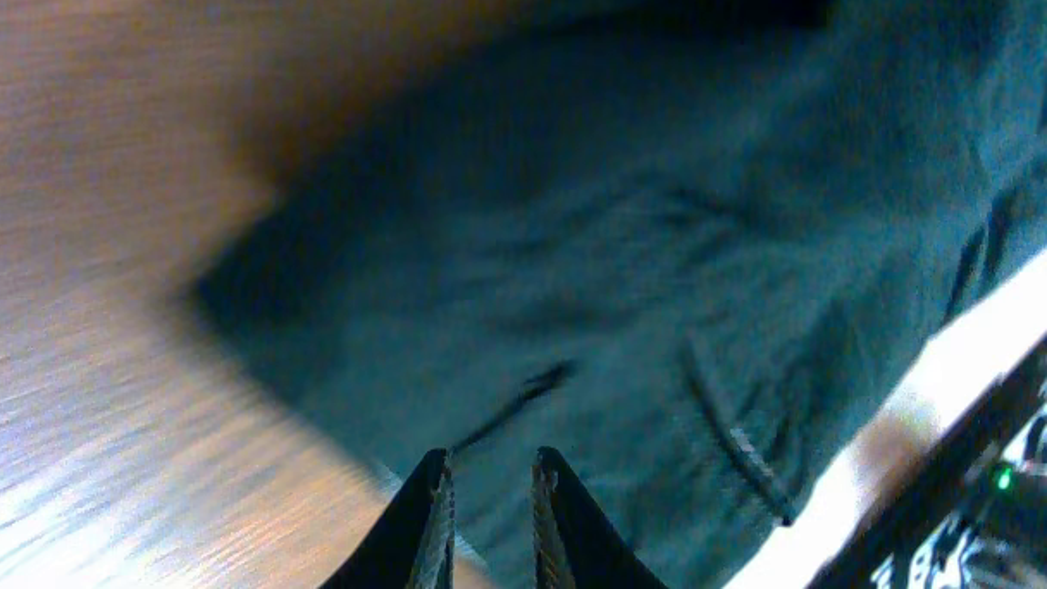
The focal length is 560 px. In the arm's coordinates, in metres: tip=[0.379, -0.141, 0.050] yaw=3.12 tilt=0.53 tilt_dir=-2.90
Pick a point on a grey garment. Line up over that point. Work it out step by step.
Grey garment: pixel (755, 195)
Where the gripper would land: (381, 345)
Error right in the picture: about 0.136 m
Error up in the picture: about 0.029 m
Picture right, in the arm's axes = (cos(yaw), sin(yaw)) = (cos(3.12), sin(3.12)) = (-1.000, 0.022)
Picture up, in the arm's axes = (-sin(yaw), cos(yaw)) = (-0.022, -1.000)
Move = error right * picture right + error up * picture up = 0.136 * (-1.000, 0.022) + 0.029 * (-0.022, -1.000) = (-0.137, -0.026) m
Target = tip + move = (0.379, -0.141) + (-0.137, -0.026) = (0.242, -0.167) m
Length of the move = sqrt((-0.137)^2 + (-0.026)^2) = 0.139 m
Lined up before the move (within 0.02 m)? 0.139 >= 0.02, so no
